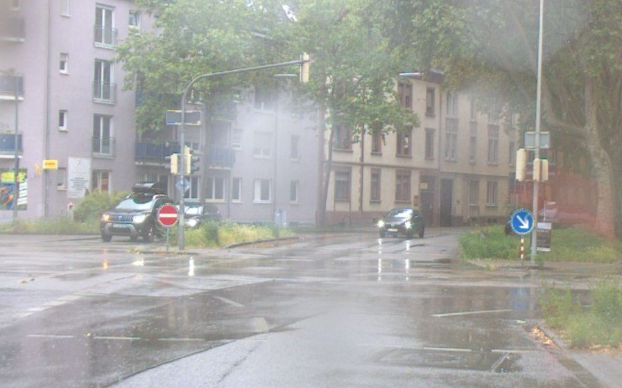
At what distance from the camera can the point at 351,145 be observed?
7890cm

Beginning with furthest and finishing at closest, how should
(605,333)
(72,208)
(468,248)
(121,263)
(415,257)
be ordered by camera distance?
(72,208)
(468,248)
(121,263)
(415,257)
(605,333)

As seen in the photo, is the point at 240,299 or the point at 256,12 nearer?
the point at 240,299

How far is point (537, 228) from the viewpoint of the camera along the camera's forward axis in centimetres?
2997

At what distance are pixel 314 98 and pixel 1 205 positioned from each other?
20494 mm

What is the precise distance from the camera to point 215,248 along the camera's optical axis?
1472 inches

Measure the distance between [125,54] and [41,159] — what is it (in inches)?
259

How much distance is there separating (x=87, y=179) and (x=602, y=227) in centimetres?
2996

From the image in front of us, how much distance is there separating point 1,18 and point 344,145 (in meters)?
28.3

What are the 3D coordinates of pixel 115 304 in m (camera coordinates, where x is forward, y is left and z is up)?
(32.60, 5.58, -3.02)

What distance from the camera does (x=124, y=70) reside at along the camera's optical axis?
58.4 meters

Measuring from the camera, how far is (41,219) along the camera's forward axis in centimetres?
4942

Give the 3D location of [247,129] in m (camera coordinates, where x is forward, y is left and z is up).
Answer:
(69.60, 3.90, 3.79)

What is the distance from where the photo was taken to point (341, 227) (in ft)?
235

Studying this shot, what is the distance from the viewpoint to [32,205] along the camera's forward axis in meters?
56.8

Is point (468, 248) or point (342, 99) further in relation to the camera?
point (342, 99)

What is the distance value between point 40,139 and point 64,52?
4.42m

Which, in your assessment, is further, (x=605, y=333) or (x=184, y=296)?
(x=184, y=296)

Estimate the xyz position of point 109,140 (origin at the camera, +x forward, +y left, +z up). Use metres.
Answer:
(60.79, 10.70, 2.67)

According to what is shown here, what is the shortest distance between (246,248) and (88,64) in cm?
2501

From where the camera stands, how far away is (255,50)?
59230 millimetres

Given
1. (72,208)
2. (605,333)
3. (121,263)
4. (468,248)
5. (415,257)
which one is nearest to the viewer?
(605,333)

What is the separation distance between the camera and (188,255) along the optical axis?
32120mm
